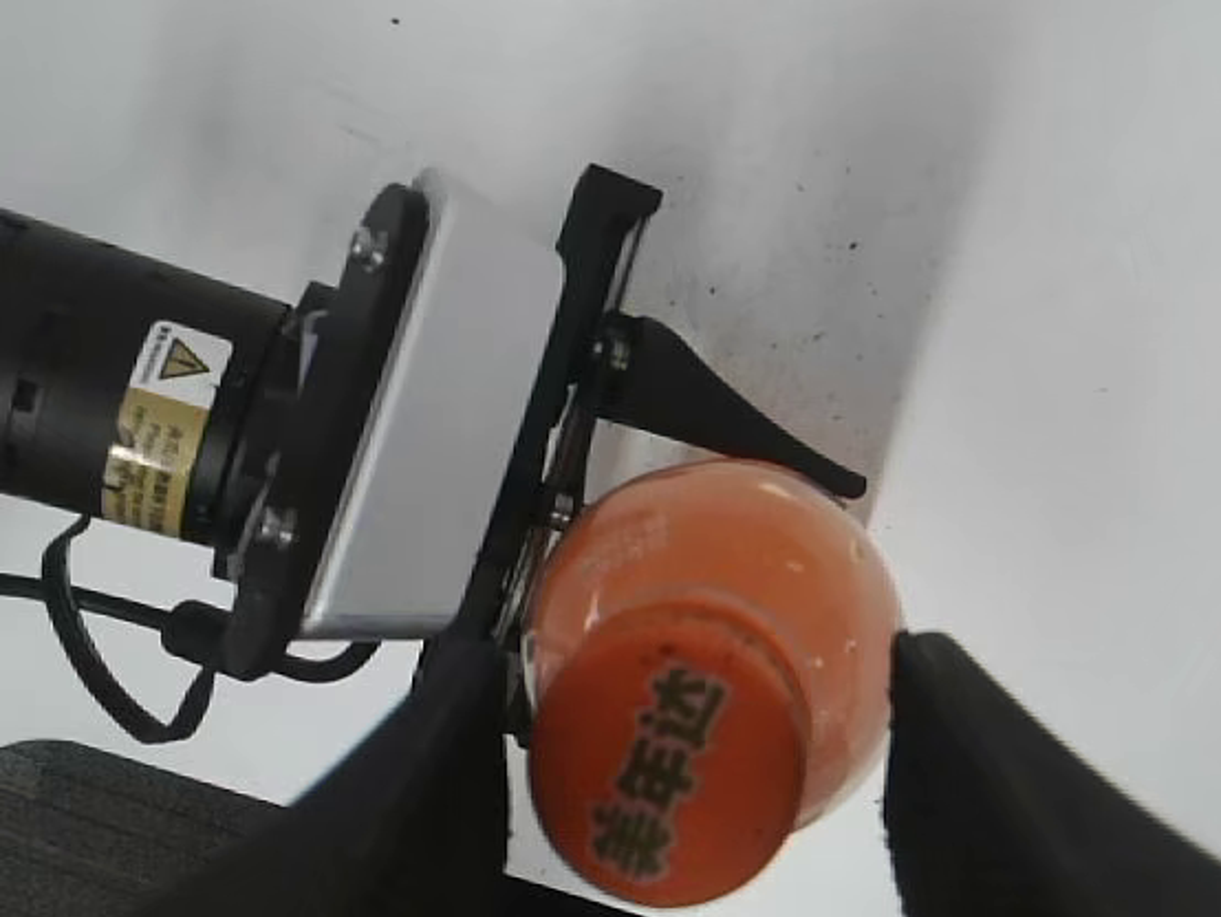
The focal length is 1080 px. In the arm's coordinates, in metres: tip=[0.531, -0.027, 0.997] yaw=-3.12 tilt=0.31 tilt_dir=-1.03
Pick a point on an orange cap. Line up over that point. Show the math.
Orange cap: at (649, 836)
Going straight down, the gripper lands at: (792, 469)
Error right in the image ≈ -0.005 m
Error up in the image ≈ -0.012 m
Image right, in the arm's axes = (cos(yaw), sin(yaw)) = (cos(-3.12), sin(-3.12)) = (-1.000, -0.022)
Image up, in the arm's axes = (-sin(yaw), cos(yaw)) = (0.022, -1.000)
Move = error right · image right + error up · image up = -0.005 · (-1.000, -0.022) + (-0.012) · (0.022, -1.000) = (0.005, 0.012) m
New position = tip + move = (0.531, -0.027) + (0.005, 0.012) = (0.536, -0.015) m
Length of the move = √(0.005² + 0.012²) = 0.013 m
Lined up before the move (within 0.02 m)? 0.013 < 0.02, so yes
